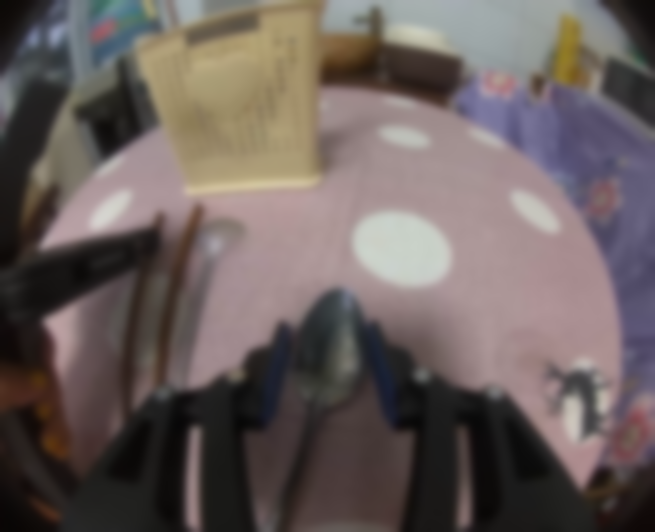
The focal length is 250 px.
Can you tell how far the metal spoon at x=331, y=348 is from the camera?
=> 10.5 cm
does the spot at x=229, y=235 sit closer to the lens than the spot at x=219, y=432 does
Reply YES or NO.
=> NO
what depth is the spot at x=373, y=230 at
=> 17.8 cm
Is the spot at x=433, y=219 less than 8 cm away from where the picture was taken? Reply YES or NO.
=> NO
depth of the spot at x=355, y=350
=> 10.6 cm
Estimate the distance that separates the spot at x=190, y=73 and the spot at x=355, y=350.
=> 20.5 cm
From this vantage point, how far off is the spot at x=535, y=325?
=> 12.5 cm
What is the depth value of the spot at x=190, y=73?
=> 11.8 cm
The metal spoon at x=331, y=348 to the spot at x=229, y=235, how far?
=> 11.2 cm
